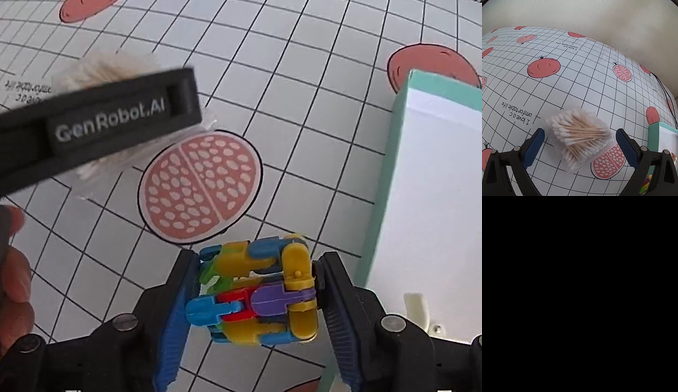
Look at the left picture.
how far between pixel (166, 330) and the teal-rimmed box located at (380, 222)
0.116 m
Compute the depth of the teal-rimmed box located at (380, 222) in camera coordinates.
0.154 m
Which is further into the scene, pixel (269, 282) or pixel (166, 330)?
Pixel (269, 282)
